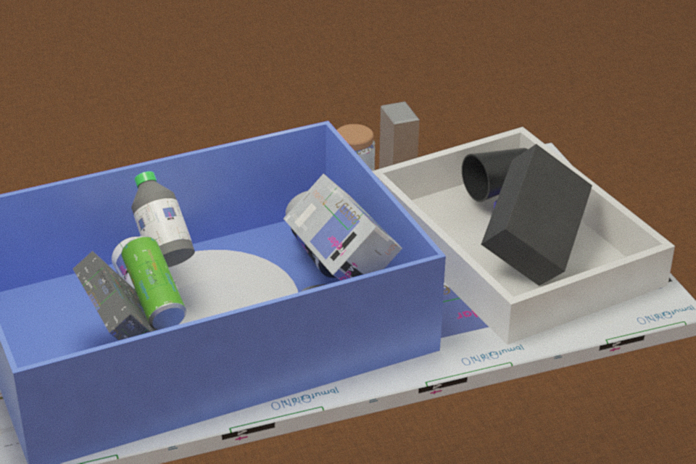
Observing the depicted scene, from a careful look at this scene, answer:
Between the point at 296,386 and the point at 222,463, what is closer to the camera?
the point at 296,386

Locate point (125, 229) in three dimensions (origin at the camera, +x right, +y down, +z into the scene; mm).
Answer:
(-345, -4, 2103)

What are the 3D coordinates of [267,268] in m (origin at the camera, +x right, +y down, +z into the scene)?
(-0.125, 0.056, 2.090)

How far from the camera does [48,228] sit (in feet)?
6.699

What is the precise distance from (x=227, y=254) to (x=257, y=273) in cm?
6.4

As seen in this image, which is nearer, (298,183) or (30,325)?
(30,325)

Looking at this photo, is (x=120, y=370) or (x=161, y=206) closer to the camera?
(x=120, y=370)

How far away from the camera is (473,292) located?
2.027 meters

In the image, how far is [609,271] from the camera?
6.589 feet

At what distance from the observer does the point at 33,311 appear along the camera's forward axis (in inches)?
79.86

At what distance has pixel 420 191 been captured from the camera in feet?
7.481

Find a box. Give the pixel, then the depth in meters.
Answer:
[341, 231], 1.885 meters

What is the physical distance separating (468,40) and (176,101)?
108.7 cm

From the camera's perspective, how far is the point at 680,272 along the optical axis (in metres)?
3.692

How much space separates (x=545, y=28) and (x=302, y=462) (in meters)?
2.345

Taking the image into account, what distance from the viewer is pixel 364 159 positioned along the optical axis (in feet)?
7.288

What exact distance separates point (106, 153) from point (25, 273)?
213.8cm

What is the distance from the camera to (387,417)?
3212mm
